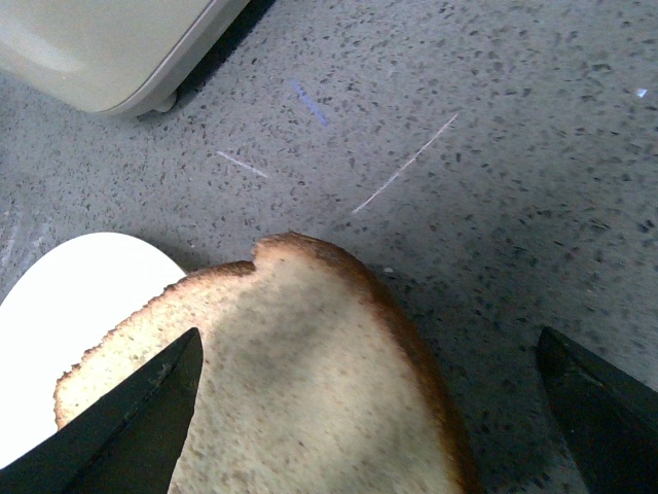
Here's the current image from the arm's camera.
* **the point at [260, 100] distance to camera:** 163 mm
* **range the point at [447, 423] to the point at [418, 207]:** 64 mm
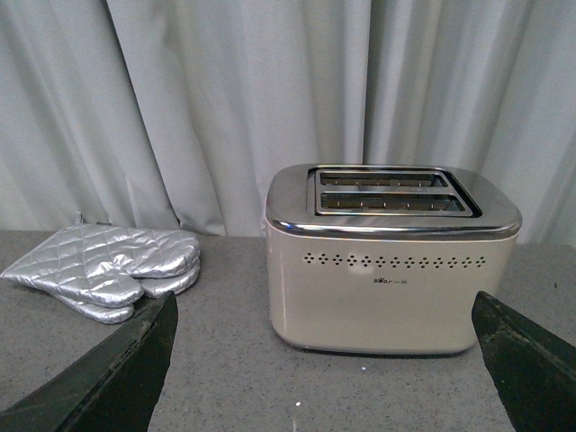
* **the point at [552, 54] distance to camera:** 493 mm
* **range the point at [552, 54] to the point at [46, 257]:** 778 mm
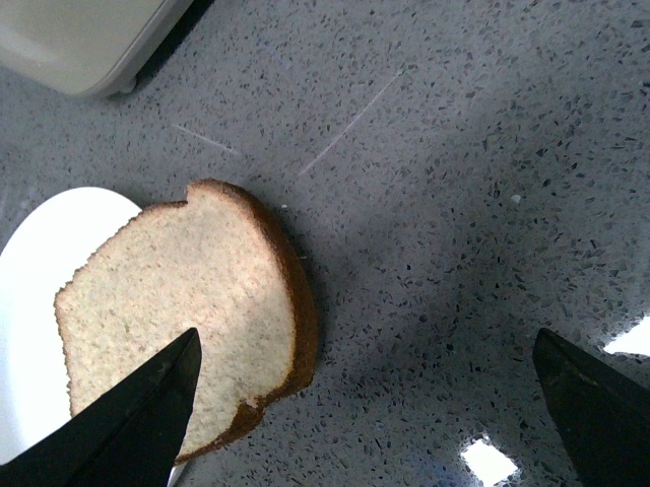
* **the point at [585, 140] distance to camera:** 130 mm
* **range the point at [537, 346] to the point at [413, 438]:** 67 mm
